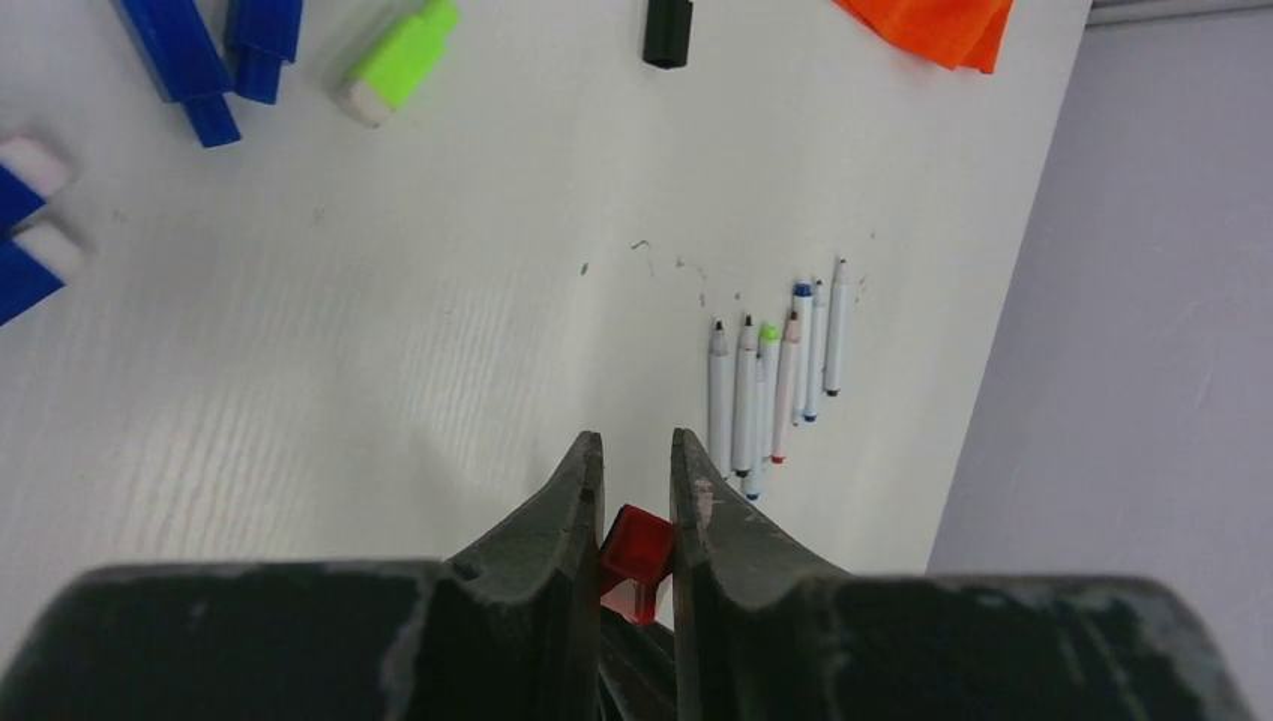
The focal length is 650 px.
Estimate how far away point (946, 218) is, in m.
0.48
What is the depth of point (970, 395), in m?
0.62
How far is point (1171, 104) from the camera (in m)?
0.62
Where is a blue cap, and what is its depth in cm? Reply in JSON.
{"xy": [263, 29], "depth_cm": 14.8}
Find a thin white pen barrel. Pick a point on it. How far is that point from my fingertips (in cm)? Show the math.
Where the fingertips would meet: pixel (638, 443), depth ~ 14.9 cm
Thin white pen barrel: pixel (836, 326), depth ~ 38.9 cm
Ahead = object depth - fingertip depth = 38.9 - 14.9 = 24.0 cm
Right of the fingertips ~ 11.6 cm
Down from the fingertips ~ -4.0 cm
Total distance = sqrt(ahead**2 + right**2 + down**2) = sqrt(24.0**2 + 11.6**2 + (-4.0)**2) = 27.0 cm
